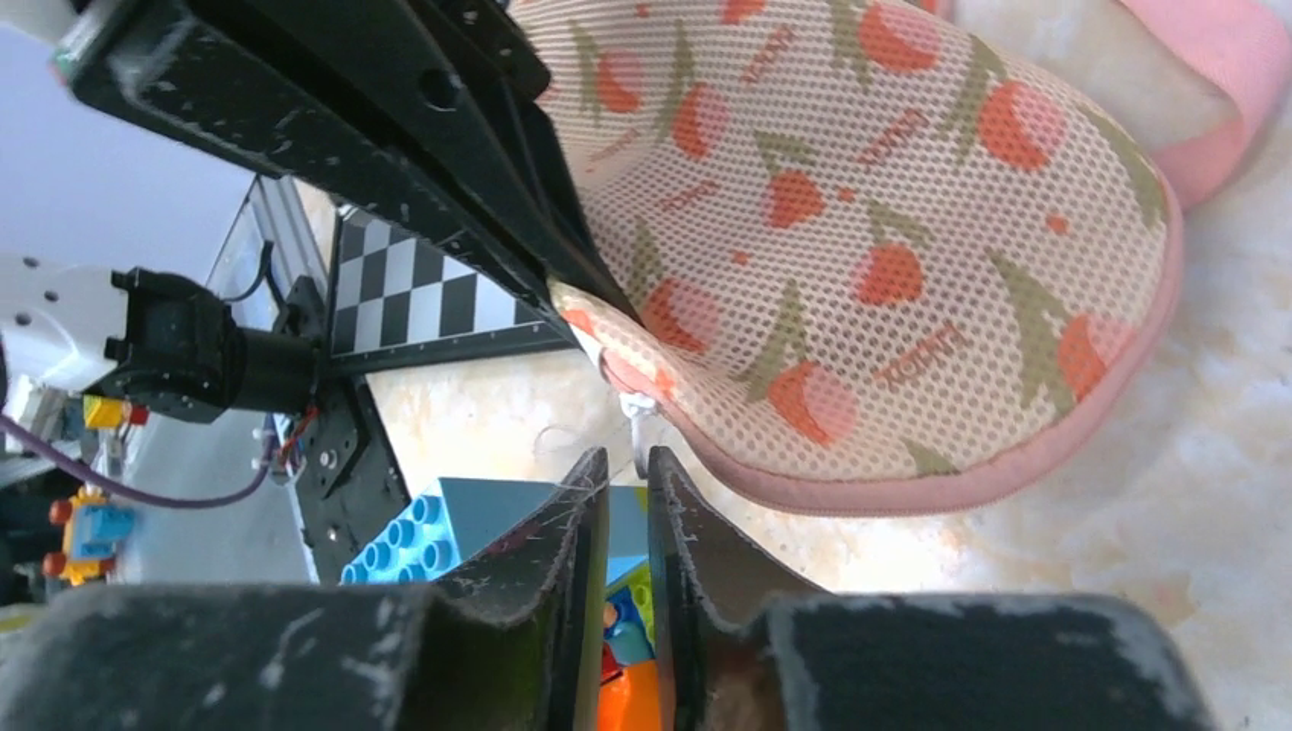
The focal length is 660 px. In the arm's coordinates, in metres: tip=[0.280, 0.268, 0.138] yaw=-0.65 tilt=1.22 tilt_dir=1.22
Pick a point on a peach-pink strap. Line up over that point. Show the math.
Peach-pink strap: at (1227, 34)
Spot straight below the gripper: (844, 489)
Error right in the image ≈ 0.128 m
Error up in the image ≈ 0.125 m
Image right, in the arm's axes = (cos(yaw), sin(yaw)) = (cos(-0.65), sin(-0.65)) = (0.796, -0.605)
Image up, in the arm's axes = (-sin(yaw), cos(yaw)) = (0.605, 0.796)
Move = error right * image right + error up * image up = 0.128 * (0.796, -0.605) + 0.125 * (0.605, 0.796) = (0.178, 0.022) m
New position = tip + move = (0.280, 0.268) + (0.178, 0.022) = (0.458, 0.290) m
Length of the move = sqrt(0.178^2 + 0.022^2) = 0.179 m
Lined up already (within 0.02 m)? 0.179 >= 0.02, so no
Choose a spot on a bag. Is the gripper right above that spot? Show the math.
Bag: at (885, 224)
Spot straight below the gripper: (844, 489)
Error right in the image ≈ 0.044 m
Error up in the image ≈ 0.067 m
Image right, in the arm's axes = (cos(yaw), sin(yaw)) = (cos(-0.65), sin(-0.65)) = (0.796, -0.605)
Image up, in the arm's axes = (-sin(yaw), cos(yaw)) = (0.605, 0.796)
Move = error right * image right + error up * image up = 0.044 * (0.796, -0.605) + 0.067 * (0.605, 0.796) = (0.076, 0.027) m
New position = tip + move = (0.280, 0.268) + (0.076, 0.027) = (0.356, 0.295) m
Length of the move = sqrt(0.076^2 + 0.027^2) = 0.081 m
Lined up (within 0.02 m)? 0.081 >= 0.02, so no
